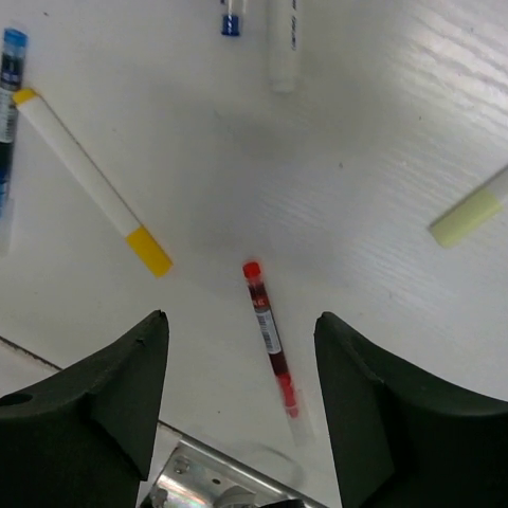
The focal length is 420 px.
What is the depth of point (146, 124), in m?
0.21
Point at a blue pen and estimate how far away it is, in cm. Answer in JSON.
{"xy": [14, 37], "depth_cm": 20.2}
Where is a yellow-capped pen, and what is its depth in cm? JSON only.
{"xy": [33, 108], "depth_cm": 21.6}
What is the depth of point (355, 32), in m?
0.17
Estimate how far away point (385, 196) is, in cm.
20.0
